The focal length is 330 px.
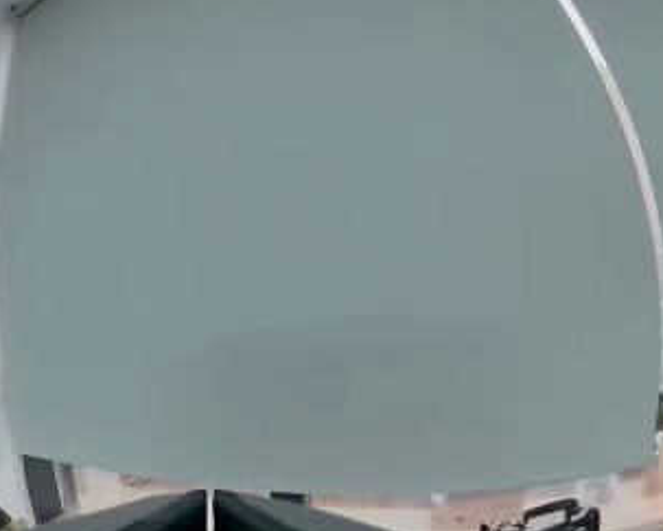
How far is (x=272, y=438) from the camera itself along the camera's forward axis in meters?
0.598

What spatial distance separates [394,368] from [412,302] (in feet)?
0.405

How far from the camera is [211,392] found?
0.616m

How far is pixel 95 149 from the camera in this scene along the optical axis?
0.725m

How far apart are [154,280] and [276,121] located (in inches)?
17.33

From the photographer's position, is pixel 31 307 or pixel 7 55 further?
pixel 7 55

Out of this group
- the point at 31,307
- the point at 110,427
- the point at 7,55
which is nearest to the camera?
the point at 110,427

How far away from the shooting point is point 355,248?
651 millimetres

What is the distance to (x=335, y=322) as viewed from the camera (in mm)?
631

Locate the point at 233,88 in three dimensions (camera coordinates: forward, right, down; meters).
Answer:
(0.719, -0.199, -0.416)

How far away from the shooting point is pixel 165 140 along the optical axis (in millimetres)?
711

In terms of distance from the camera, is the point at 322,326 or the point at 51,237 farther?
the point at 51,237

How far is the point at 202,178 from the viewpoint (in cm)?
68.9

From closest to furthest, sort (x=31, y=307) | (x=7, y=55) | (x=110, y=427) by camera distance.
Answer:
(x=110, y=427)
(x=31, y=307)
(x=7, y=55)

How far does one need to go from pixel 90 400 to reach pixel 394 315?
0.744m

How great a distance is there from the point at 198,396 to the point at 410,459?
449 mm

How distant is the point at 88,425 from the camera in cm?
61.1

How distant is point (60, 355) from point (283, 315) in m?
0.625

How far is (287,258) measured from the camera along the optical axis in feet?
2.141

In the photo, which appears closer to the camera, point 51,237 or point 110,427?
point 110,427

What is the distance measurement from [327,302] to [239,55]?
24.13 inches

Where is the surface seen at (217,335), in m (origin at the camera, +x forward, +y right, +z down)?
(0.635, -0.227, 0.141)

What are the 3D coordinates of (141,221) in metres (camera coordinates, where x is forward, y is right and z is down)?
(0.683, -0.428, -0.118)
